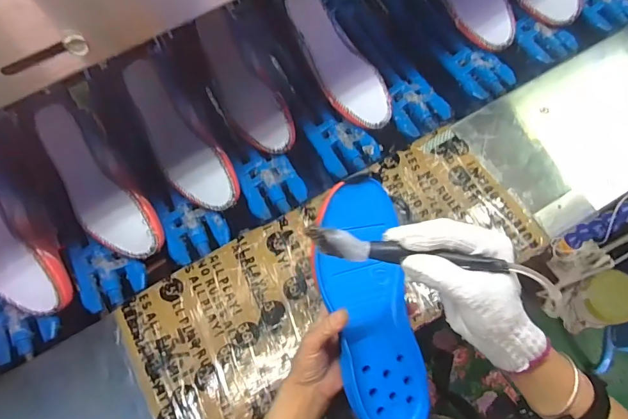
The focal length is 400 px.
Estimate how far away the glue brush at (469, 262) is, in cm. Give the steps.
Edge pixels: (306, 234), (556, 287)
True size across the line of sight ≈ 21.3 cm
Size in pixels = sqrt((556 - 306)^2 + (287 - 234)^2) = 256 px
Distance from the camera = focal length * true size / size in pixels = 400 * 21.3 / 256 = 33.3 cm
